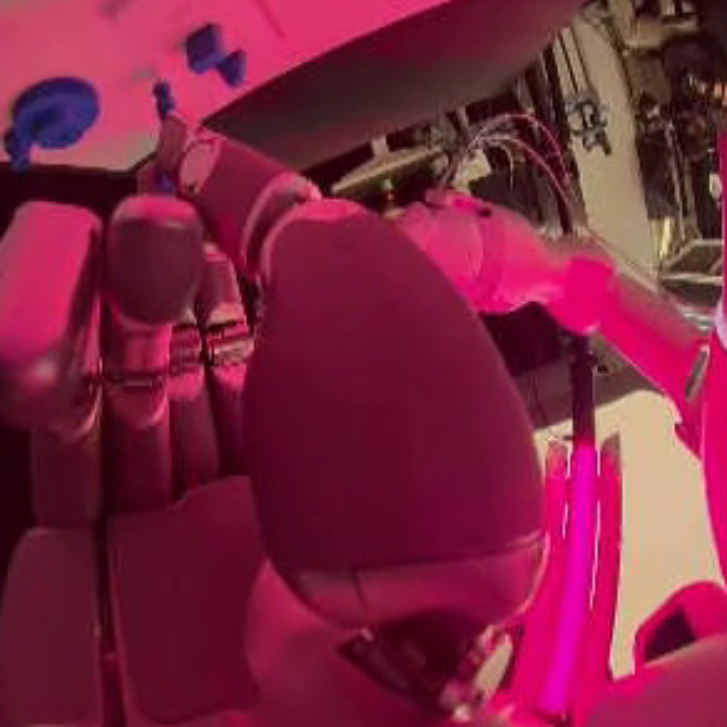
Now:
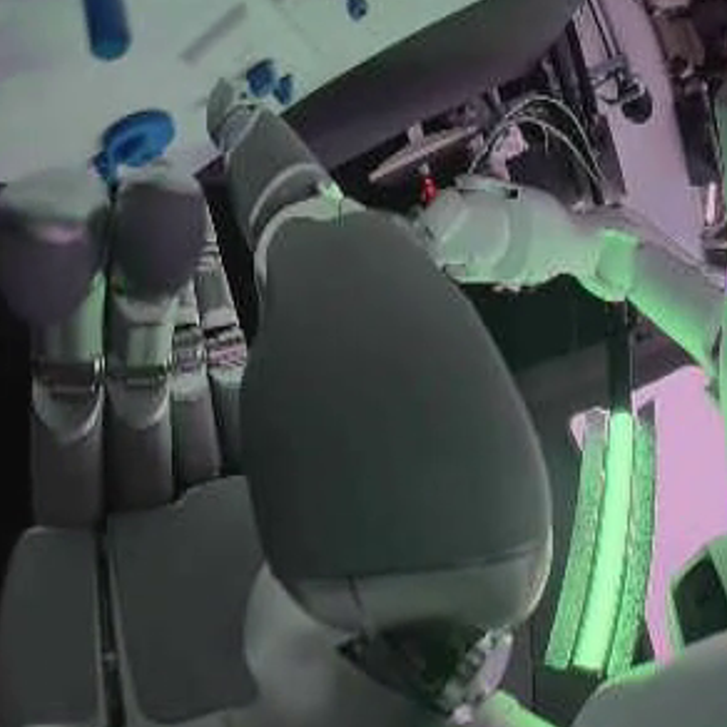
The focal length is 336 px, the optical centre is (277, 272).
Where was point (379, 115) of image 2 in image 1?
[344, 120]
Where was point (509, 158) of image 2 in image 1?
[472, 181]
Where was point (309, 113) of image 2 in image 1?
[265, 106]
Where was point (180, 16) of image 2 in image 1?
out of view
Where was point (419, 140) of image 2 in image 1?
[384, 155]
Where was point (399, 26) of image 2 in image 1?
[376, 8]
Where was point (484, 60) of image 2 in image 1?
[461, 71]
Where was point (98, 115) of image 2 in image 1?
[5, 81]
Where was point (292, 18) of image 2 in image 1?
out of view
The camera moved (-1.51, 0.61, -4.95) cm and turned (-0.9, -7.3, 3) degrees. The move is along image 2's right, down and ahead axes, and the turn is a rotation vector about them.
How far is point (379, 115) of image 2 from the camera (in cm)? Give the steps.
Same point in image 1: (344, 120)
Lens distortion: too large to triangulate
Estimated depth: about 51.7 cm
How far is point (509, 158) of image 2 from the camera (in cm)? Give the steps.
Same point in image 1: (472, 181)
Lens distortion: too large to triangulate
Estimated depth: about 129.8 cm
